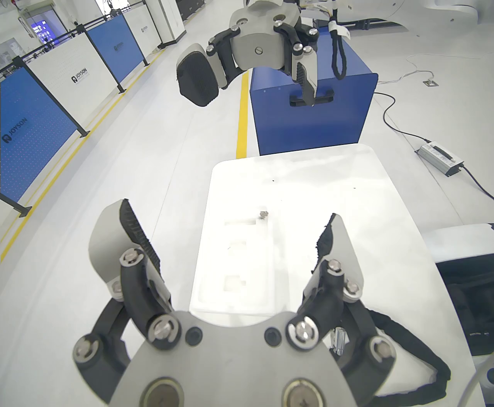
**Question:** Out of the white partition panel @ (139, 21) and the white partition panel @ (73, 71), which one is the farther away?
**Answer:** white partition panel @ (139, 21)

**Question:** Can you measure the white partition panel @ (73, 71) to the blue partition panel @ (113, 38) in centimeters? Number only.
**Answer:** 138.2

